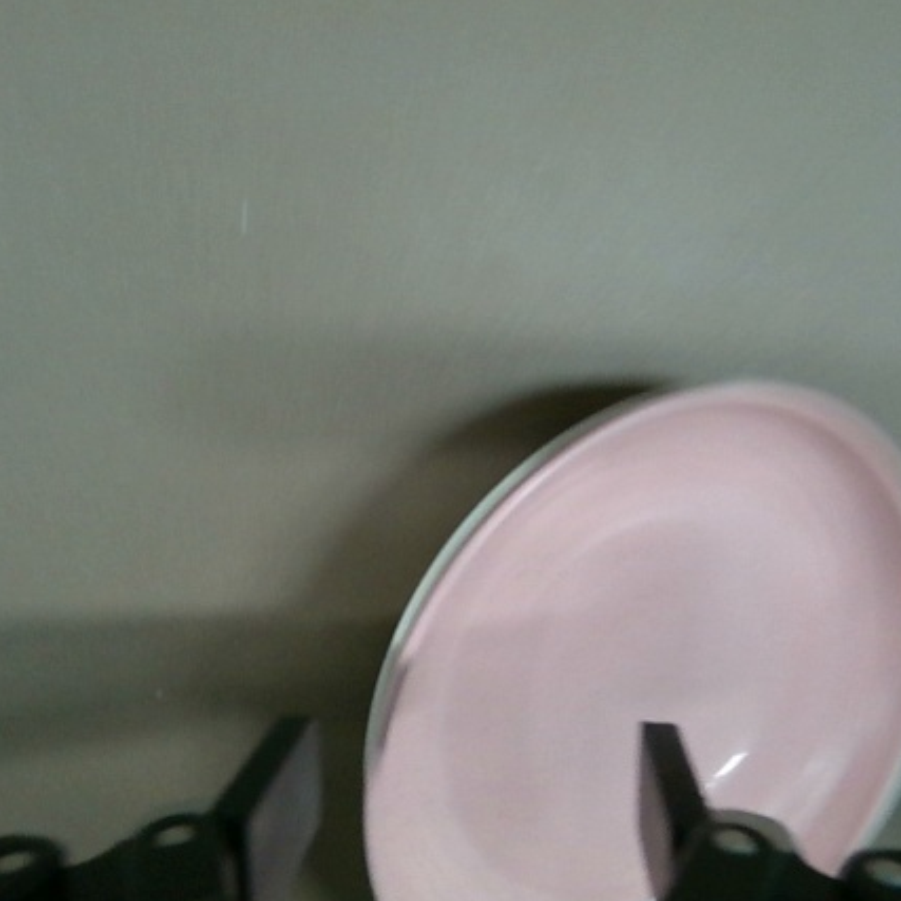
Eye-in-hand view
> TCP to the pink plate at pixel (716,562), side/vertical/depth components, in cm?
6.5 to the right, 3.1 up and 7.5 forward
